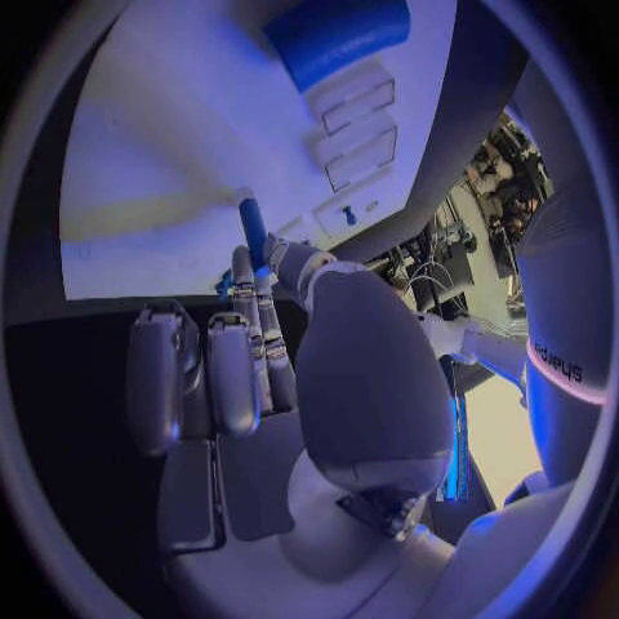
Is it the case that the spot at column 381, row 245 is closer to the camera than the spot at column 274, row 222? True or false?
false
Depth estimate for the spot at column 176, row 274, please. A rough figure will do.
0.18 metres
Which of the spot at column 428, row 250 and the spot at column 250, row 160 is at the greater distance from the camera?
the spot at column 428, row 250
I'm wondering how far the spot at column 381, row 245 is from the spot at column 311, row 176. A rough figure will do.
0.45 metres
